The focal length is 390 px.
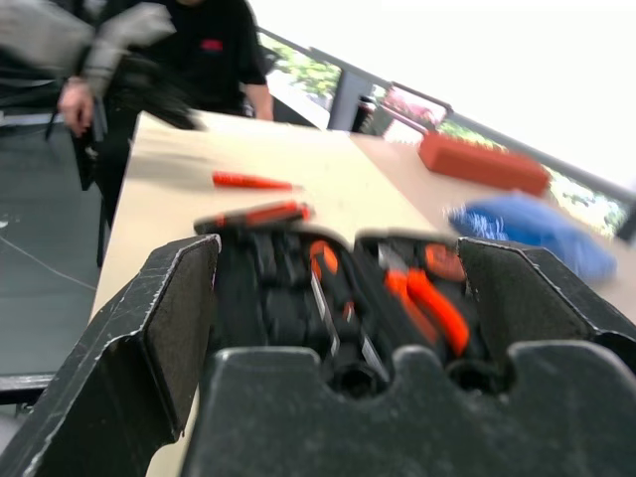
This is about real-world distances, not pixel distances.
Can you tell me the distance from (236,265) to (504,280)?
0.904ft

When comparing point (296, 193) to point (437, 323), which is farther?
point (296, 193)

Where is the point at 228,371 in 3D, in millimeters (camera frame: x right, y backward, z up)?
(-11, -48, -17)

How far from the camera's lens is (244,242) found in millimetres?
356

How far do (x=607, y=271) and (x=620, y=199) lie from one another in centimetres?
46.1

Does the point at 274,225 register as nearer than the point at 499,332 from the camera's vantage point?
No

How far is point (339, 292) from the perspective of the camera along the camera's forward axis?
1.045 feet

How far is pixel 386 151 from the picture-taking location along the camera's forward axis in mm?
779

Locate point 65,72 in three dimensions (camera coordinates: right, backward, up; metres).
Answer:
(-0.266, -0.412, 0.171)

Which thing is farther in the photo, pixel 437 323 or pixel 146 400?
pixel 437 323

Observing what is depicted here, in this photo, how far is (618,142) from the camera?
2.752 feet

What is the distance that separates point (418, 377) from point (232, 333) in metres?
0.231

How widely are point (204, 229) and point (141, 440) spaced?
31.9 centimetres

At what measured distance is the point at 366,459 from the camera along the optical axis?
3.9 centimetres

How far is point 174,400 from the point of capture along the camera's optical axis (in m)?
0.066

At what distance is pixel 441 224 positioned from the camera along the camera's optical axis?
1.772ft

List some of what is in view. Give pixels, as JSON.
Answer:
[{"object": "person", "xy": [169, 50]}]

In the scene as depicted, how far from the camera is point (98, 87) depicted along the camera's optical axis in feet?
1.414
